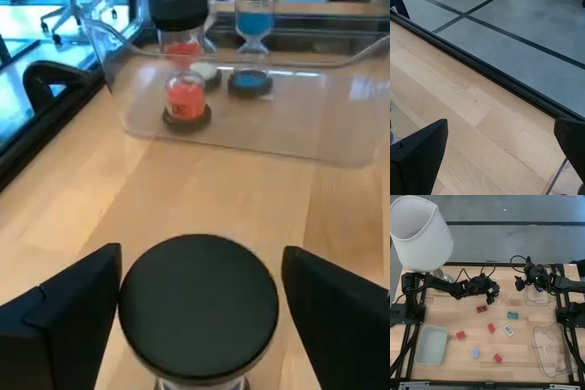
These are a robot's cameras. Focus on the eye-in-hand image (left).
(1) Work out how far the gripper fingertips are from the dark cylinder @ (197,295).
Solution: 1.4 centimeters
